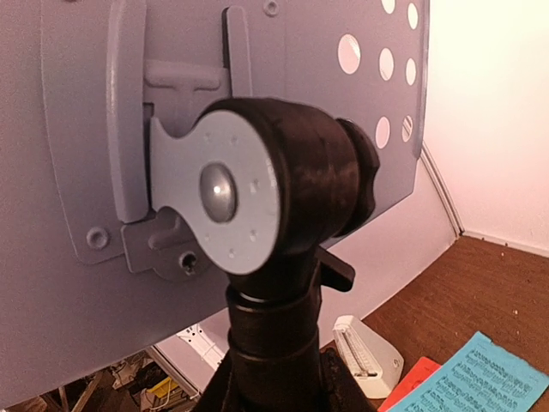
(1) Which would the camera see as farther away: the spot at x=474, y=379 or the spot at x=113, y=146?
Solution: the spot at x=474, y=379
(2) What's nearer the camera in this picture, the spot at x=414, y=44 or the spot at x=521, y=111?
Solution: the spot at x=414, y=44
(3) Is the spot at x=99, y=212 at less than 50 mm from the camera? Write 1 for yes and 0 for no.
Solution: 0
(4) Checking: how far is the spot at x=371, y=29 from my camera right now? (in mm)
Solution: 139 mm
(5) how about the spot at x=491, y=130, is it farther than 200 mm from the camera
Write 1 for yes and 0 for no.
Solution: 1
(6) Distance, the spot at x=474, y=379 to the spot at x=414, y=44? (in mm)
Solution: 551 mm
